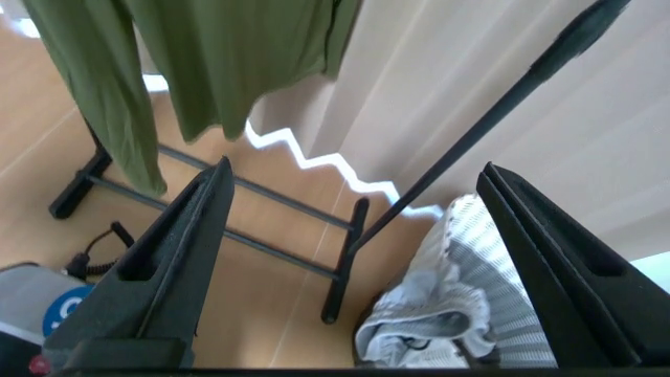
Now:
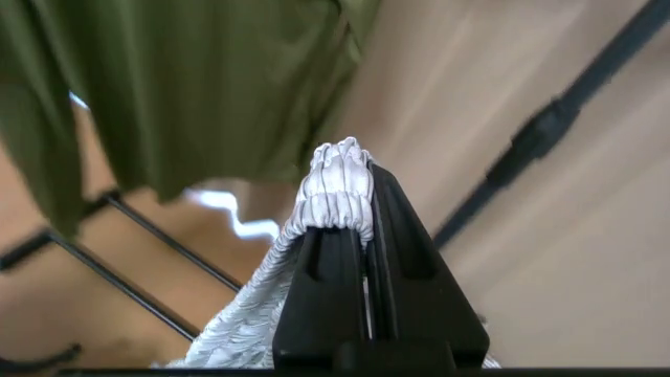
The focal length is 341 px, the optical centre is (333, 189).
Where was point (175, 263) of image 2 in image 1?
hidden
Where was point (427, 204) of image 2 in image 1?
[439, 94]
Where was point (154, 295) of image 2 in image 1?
hidden
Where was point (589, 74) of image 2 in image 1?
out of view
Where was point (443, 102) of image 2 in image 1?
out of view
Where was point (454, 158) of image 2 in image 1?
[467, 49]
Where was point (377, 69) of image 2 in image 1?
out of view
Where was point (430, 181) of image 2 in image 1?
[443, 73]
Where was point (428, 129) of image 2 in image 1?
[443, 23]
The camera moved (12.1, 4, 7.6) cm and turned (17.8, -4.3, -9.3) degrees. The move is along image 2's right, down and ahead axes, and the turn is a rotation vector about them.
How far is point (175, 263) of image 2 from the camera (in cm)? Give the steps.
Same point in image 1: hidden, so can't triangulate
Estimated depth: about 84.1 cm
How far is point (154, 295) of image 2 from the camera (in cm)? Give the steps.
Same point in image 1: hidden, so can't triangulate
Estimated depth: about 78.4 cm
